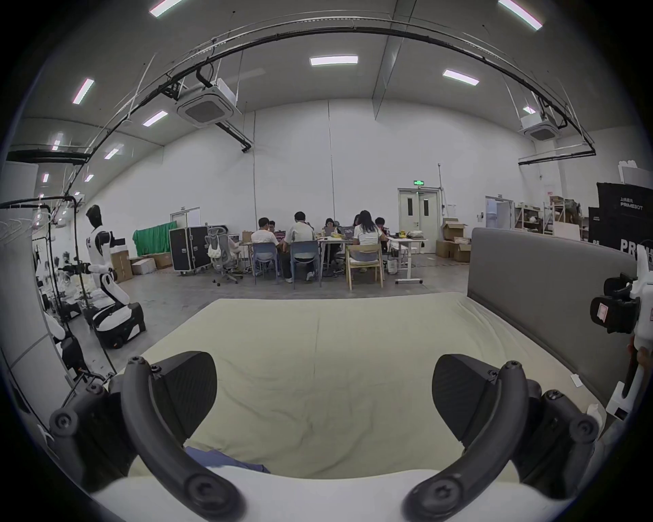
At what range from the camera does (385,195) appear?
5669 millimetres

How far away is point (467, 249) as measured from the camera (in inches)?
172.10

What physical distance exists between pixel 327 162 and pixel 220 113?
3643 mm

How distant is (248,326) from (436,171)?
6.907 m

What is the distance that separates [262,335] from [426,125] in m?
7.569

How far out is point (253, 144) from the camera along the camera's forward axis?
18.073ft

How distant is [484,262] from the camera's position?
1.017 meters

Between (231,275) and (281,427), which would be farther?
(231,275)

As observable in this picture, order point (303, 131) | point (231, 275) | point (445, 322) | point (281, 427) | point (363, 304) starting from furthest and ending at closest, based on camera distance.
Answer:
point (303, 131), point (231, 275), point (363, 304), point (445, 322), point (281, 427)

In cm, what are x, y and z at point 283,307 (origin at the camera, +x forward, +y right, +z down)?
(129.0, -30.0, 31.3)

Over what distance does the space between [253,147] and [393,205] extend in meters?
5.054

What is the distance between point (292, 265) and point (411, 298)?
2.213 meters

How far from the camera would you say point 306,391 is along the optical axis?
0.563m

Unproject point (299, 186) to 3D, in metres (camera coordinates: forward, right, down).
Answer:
(5.746, -0.855, -2.390)

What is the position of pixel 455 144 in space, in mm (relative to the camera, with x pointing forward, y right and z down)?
(5058, 4613, -4215)

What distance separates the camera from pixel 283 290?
10.379 feet

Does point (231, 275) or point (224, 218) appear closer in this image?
point (231, 275)

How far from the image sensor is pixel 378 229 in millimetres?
3059

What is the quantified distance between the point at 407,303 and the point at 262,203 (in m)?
5.815

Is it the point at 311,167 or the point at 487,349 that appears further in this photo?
the point at 311,167

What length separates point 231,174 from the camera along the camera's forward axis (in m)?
5.757

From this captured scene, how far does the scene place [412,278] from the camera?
3.456 meters

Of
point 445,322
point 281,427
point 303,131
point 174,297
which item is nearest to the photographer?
point 281,427
